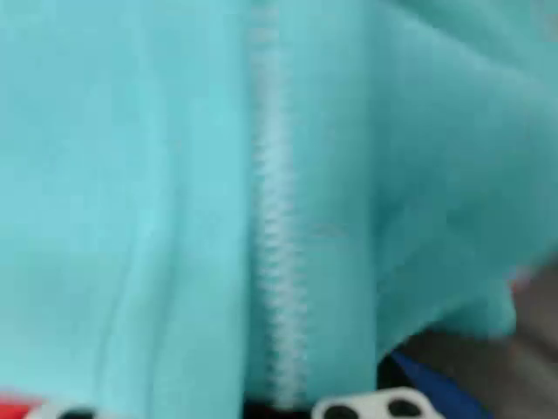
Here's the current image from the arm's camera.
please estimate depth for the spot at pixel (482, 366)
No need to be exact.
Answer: 15 centimetres
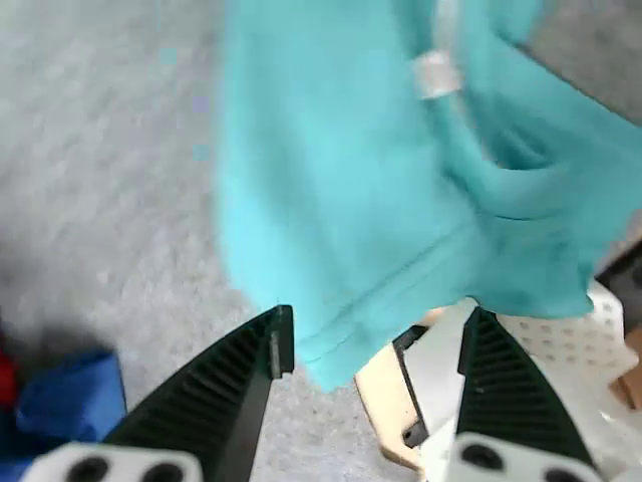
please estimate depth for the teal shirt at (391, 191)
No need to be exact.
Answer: 19 centimetres
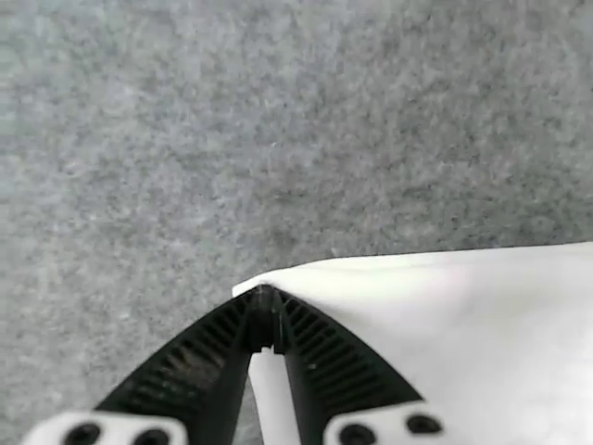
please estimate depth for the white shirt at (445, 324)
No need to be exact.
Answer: 12 centimetres
